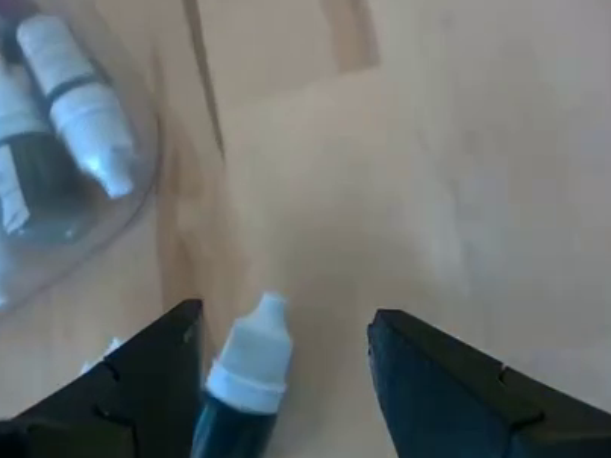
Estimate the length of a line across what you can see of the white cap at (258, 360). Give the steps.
Physical span ≈ 2.9 cm
Edge pixels: (236, 407), (286, 303)
Span in pixels = √((286 − 236)² + (407 − 303)²) = 115 px
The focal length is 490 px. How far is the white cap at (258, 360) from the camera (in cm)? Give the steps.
Distance = focal length × physical span ÷ span in pixels = 490 × 2.9 ÷ 115 = 12.4 cm
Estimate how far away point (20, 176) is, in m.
0.123
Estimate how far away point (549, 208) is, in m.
0.121
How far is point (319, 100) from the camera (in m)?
0.136
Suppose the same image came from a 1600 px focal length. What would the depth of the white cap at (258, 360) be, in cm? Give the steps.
Distance = focal length × physical span ÷ span in pixels = 1600 × 2.9 ÷ 115 = 40.3 cm
